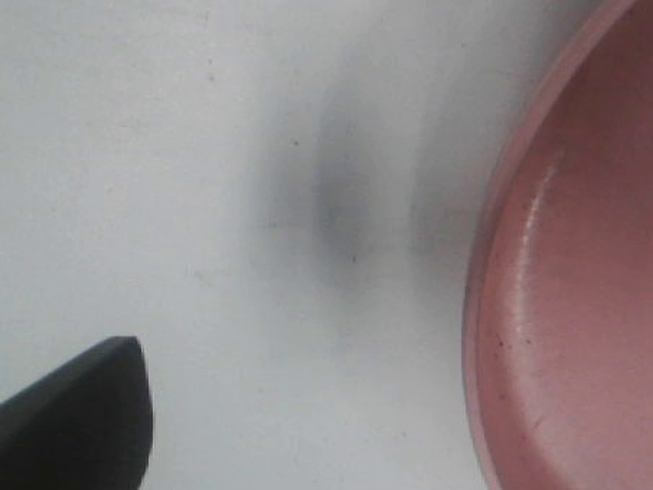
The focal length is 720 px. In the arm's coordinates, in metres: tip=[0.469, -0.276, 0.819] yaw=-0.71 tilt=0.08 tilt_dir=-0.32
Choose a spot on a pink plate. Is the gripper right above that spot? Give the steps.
Pink plate: pixel (616, 316)
Where the gripper would land: (403, 232)
Offset right in the image ≈ 0.054 m
Offset up in the image ≈ -0.020 m
Image right, in the arm's axes = (cos(yaw), sin(yaw)) = (cos(-0.71), sin(-0.71)) = (0.758, -0.652)
Image up, in the arm's axes = (-sin(yaw), cos(yaw)) = (0.652, 0.758)
Move = offset right × image right + offset up × image up = 0.054 × (0.758, -0.652) + (-0.020) × (0.652, 0.758) = (0.028, -0.050) m
Target = tip + move = (0.469, -0.276) + (0.028, -0.050) = (0.497, -0.326) m
Length of the move = √(0.028² + (-0.050)²) = 0.057 m
Lined up (within 0.02 m)? 0.057 ≥ 0.02, so no
